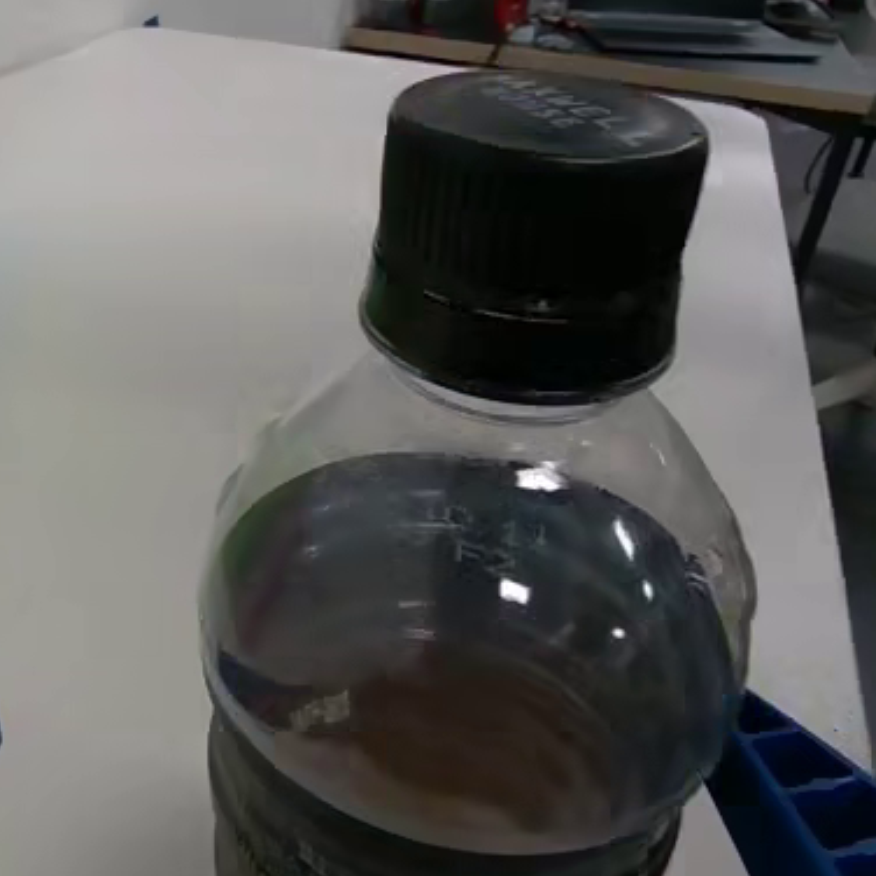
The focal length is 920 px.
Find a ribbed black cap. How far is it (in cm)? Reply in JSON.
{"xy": [502, 234], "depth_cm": 7.6}
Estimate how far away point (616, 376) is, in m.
0.085
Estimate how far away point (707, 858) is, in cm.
21.7
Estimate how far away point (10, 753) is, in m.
0.231
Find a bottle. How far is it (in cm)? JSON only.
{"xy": [464, 658], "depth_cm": 9.1}
